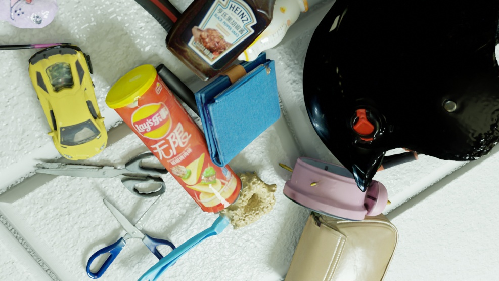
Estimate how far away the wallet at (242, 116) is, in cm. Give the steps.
Edge pixels: (264, 53), (218, 165)
Actual size across the line of sight ≈ 15.6 cm
Size in the image = √((264 − 218)² + (165 − 53)²) = 121 px
Focal length ≈ 460 px
Distance from the camera = focal length × actual size / size in the image = 460 × 15.6 / 121 = 59.3 cm
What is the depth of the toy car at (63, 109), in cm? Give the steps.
Edge pixels: (53, 46), (85, 159)
Actual size across the line of sight ≈ 14.0 cm
Size in the image = √((85 − 53)² + (159 − 46)²) = 117 px
Distance from the camera = focal length × actual size / size in the image = 460 × 14.0 / 117 = 55.0 cm
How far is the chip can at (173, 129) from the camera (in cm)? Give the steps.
Edge pixels: (121, 76), (235, 200)
Actual size across the line of sight ≈ 21.6 cm
Size in the image = √((235 − 121)² + (200 − 76)²) = 168 px
Distance from the camera = focal length × actual size / size in the image = 460 × 21.6 / 168 = 59.1 cm
